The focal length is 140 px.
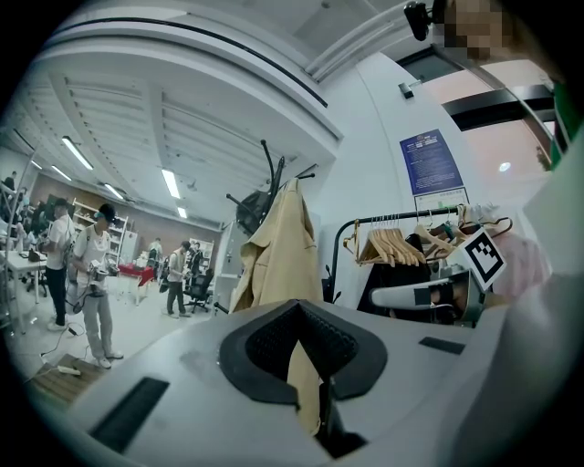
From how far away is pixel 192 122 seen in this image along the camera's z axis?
3.700ft

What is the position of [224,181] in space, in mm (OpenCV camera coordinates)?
(-1353, -1009, 2400)

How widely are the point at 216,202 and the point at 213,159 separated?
194.6 cm

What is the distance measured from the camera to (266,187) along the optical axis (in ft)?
7.704

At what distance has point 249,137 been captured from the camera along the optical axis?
1390 millimetres

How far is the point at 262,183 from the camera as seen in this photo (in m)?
2.393

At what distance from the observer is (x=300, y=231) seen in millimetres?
328

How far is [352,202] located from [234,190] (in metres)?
2.520

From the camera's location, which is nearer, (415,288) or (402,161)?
(415,288)

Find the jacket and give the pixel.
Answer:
(278,256)

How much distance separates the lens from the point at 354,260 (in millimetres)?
895

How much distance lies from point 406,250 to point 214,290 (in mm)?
1231

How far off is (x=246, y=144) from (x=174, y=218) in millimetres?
4433

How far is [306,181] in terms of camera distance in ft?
5.212

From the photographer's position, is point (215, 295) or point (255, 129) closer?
point (215, 295)

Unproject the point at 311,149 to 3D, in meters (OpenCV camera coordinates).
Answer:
(0.170, -0.822, 1.218)

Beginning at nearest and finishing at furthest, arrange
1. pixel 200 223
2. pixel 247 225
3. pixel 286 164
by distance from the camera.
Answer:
pixel 247 225 → pixel 286 164 → pixel 200 223

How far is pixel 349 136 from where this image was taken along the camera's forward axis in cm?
118.8
